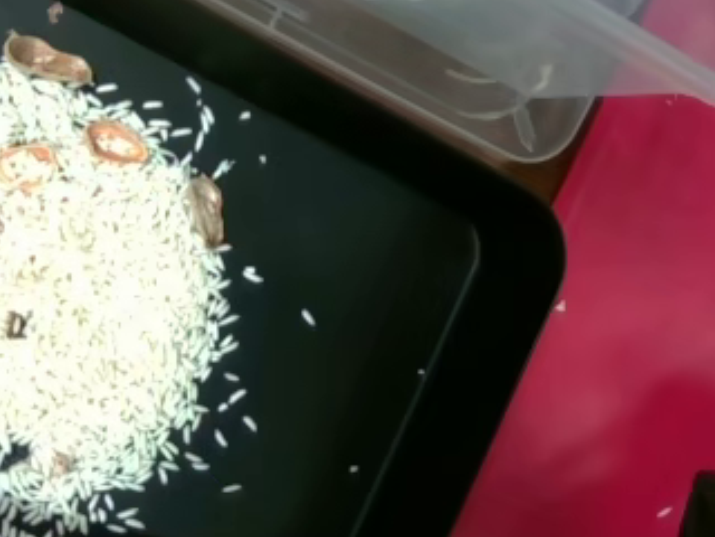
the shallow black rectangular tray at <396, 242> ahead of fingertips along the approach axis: 0.165 m
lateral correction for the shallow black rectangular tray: right
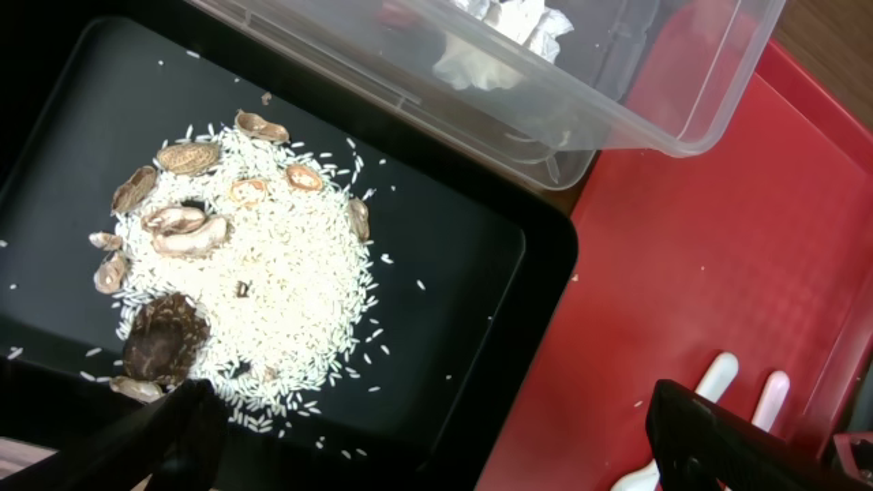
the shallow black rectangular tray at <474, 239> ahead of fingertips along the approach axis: 0.165 m
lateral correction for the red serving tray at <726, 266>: right
